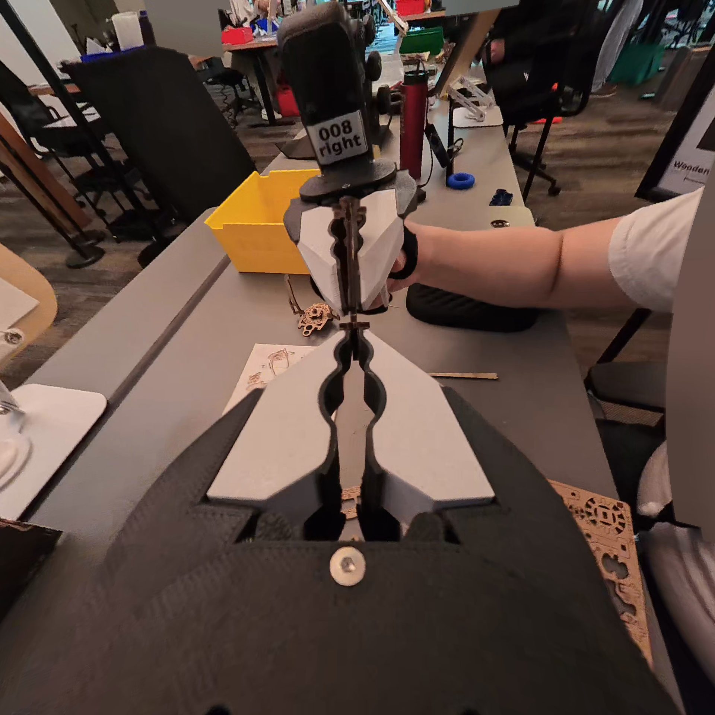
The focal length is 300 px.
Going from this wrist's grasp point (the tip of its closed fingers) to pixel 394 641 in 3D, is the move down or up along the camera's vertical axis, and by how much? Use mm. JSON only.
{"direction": "down", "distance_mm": 54}

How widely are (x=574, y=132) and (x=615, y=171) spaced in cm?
85.4

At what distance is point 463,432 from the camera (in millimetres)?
80

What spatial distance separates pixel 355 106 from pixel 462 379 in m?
0.295

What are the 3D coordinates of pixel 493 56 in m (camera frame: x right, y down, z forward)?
(0.691, -1.528, 1.523)

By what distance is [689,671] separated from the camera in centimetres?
28.7

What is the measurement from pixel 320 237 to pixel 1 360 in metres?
0.340

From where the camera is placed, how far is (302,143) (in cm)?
108.6

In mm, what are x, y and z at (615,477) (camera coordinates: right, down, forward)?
(347, 162, 404)

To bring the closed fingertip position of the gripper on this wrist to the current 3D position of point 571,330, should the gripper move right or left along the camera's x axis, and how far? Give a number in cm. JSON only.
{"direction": "right", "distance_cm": 94.0}

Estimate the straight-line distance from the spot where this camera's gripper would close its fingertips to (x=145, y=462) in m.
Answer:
0.337

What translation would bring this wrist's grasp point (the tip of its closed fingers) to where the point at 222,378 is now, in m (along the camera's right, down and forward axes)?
(-0.185, 0.043, 0.260)

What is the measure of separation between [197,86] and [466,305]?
3.741 ft

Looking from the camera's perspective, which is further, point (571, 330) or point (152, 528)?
point (571, 330)

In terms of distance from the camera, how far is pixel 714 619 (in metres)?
0.257

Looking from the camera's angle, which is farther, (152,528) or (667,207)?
(667,207)

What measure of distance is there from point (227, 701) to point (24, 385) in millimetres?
615

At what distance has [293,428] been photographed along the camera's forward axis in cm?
8.1

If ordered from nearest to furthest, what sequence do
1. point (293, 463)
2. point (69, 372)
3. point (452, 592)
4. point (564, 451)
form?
point (452, 592), point (293, 463), point (564, 451), point (69, 372)

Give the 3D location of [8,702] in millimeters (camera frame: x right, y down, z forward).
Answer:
(-268, 265, 230)

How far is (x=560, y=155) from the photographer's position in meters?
2.440

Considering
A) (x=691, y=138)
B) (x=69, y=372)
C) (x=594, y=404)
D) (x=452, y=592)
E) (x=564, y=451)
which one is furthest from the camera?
(x=594, y=404)

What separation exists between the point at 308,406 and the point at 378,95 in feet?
4.272

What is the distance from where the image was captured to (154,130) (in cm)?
79.5

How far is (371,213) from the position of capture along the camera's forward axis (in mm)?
178

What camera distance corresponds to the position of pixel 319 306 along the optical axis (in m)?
0.465

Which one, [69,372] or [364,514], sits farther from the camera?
[69,372]
